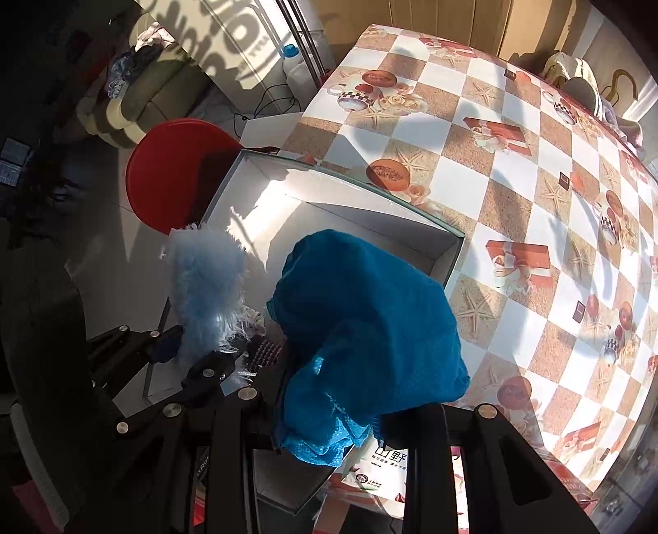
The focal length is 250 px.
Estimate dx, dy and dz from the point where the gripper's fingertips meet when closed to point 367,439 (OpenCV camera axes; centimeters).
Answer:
(3.1, 10.6, 6.5)

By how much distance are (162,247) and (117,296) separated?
1.698 feet

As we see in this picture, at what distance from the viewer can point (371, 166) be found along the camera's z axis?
0.910 ft

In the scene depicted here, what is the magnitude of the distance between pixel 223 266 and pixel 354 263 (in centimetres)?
8.9

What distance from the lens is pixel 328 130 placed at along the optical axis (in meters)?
0.293

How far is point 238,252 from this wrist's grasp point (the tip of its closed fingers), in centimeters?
8.0

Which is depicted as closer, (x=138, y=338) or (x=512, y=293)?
(x=138, y=338)

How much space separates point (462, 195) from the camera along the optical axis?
0.252 metres

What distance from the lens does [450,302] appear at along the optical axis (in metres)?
0.246

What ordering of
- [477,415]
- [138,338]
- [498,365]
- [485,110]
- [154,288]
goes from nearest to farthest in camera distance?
[477,415], [138,338], [498,365], [485,110], [154,288]

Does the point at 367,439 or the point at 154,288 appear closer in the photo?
the point at 367,439

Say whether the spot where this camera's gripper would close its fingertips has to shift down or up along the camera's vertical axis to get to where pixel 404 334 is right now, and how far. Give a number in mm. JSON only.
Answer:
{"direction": "up", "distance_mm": 20}

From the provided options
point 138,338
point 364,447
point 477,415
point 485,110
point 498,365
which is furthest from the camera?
point 485,110

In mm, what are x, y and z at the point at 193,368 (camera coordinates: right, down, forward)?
(-82, 52, 128)

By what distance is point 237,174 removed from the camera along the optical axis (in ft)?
0.688

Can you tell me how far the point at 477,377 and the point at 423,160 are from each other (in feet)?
0.847

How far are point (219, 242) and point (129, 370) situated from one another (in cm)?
10.3

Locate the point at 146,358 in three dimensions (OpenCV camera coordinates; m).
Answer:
(-0.121, 0.051, 0.128)

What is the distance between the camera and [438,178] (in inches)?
10.22

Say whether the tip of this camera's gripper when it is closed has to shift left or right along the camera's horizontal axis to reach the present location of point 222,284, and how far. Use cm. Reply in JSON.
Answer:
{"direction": "left", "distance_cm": 6.5}

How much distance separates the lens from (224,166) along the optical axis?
1.880 feet

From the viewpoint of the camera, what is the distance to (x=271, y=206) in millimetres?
288

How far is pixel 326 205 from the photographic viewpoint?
10.30 inches

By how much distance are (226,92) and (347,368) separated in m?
1.253

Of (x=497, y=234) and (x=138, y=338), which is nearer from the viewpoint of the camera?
(x=138, y=338)

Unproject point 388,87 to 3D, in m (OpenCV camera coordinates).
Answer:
(0.081, -0.279, 0.280)
